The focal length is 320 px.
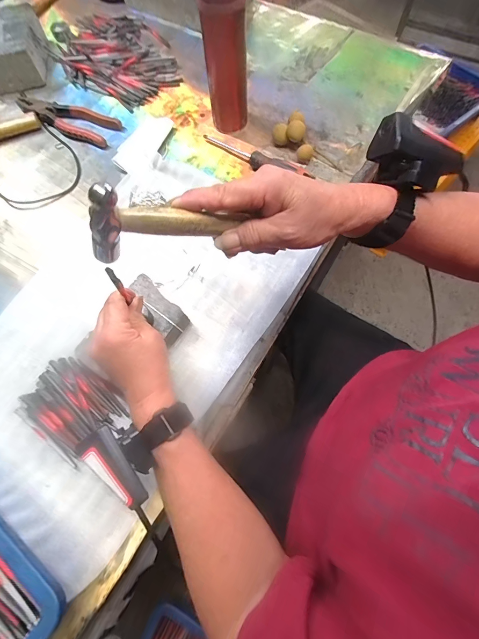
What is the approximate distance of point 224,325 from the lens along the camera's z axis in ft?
1.354

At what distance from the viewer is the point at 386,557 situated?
0.178 m

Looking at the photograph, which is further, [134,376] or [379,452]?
[134,376]

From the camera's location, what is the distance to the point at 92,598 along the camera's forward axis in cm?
31.4

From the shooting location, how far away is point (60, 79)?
0.605 m

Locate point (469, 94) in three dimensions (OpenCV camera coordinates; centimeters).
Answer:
(61.3, -59.9, 85.2)

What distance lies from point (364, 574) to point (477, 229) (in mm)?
270

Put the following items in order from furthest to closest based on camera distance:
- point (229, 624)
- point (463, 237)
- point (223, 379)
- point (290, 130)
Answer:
1. point (290, 130)
2. point (223, 379)
3. point (463, 237)
4. point (229, 624)

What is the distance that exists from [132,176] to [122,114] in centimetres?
14.9

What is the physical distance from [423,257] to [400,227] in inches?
2.30

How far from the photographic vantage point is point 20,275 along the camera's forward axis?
45.8 centimetres

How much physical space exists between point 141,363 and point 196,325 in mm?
131

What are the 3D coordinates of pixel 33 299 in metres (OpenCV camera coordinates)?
(-0.285, -0.028, 0.442)

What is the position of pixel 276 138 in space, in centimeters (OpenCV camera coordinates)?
(6.0, -29.3, 51.9)

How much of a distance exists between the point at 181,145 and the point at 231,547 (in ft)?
1.829

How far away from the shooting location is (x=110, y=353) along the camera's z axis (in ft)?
0.933

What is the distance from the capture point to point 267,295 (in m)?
0.426

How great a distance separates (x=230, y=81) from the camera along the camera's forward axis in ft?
1.554

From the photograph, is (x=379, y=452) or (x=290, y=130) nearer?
(x=379, y=452)

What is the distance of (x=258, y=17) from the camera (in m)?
0.657

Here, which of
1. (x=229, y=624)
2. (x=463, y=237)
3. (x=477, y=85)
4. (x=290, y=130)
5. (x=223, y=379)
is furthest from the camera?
(x=477, y=85)

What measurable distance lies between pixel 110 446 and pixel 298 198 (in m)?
0.244
